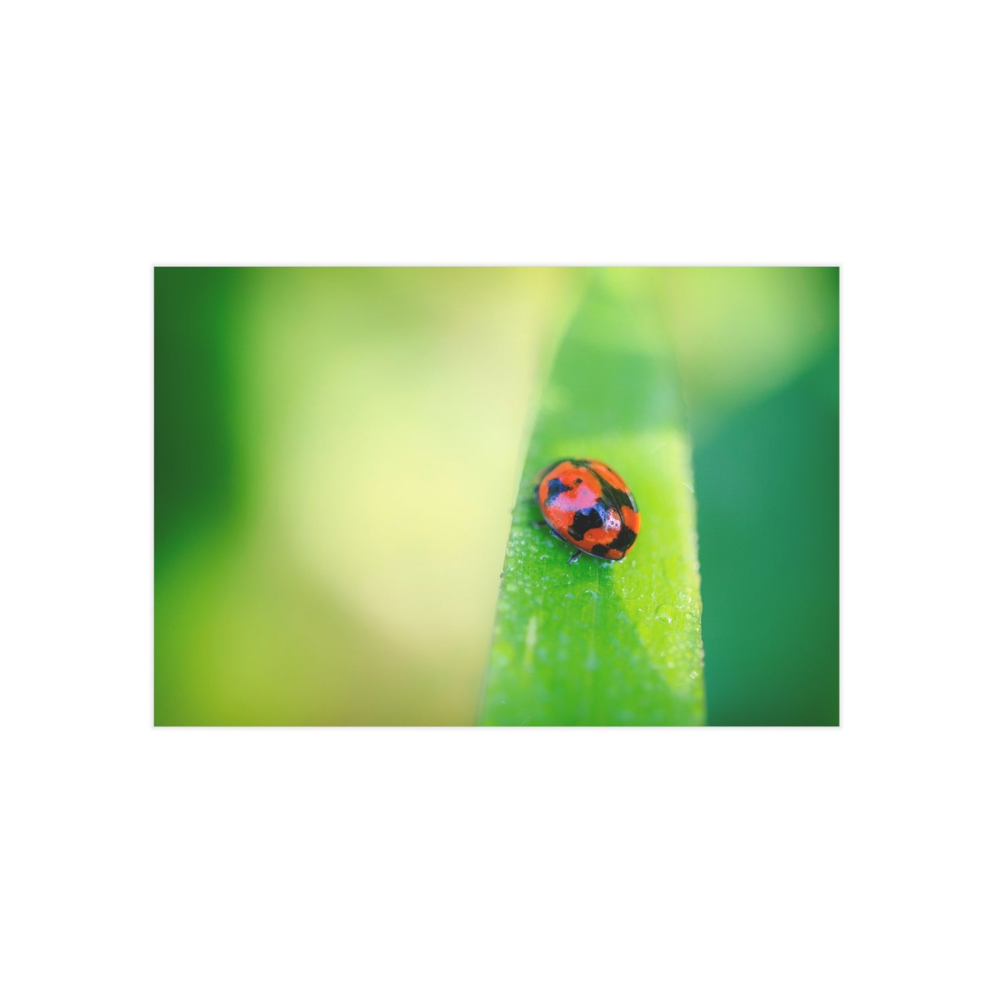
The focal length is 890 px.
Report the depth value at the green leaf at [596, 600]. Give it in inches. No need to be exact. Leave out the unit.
2
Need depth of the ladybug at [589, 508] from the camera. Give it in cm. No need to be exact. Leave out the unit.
5
